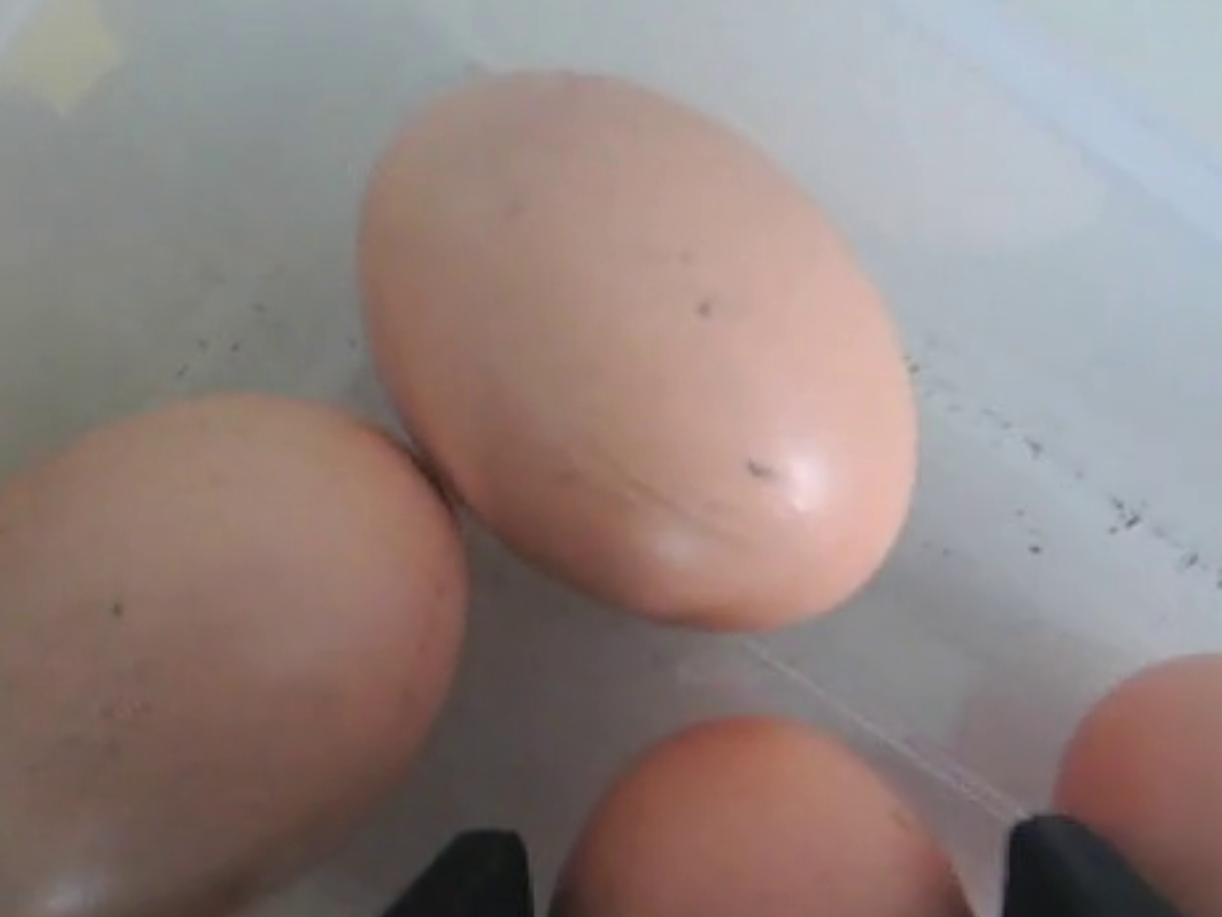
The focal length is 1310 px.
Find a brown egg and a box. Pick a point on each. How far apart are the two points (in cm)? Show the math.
Brown egg: pixel (630, 338), depth ≈ 10.3 cm
Box: pixel (1196, 439), depth ≈ 16.0 cm
Gap in the image plane ≈ 6.4 cm
Depth gap = 16.0 - 10.3 = 5.7 cm
Total distance = √(gap in the image plane² + depth gap²) = √(6.4² + 5.7²) = 8.6 cm
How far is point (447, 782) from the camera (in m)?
0.145
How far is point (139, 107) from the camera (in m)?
0.142
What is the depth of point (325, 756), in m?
0.107
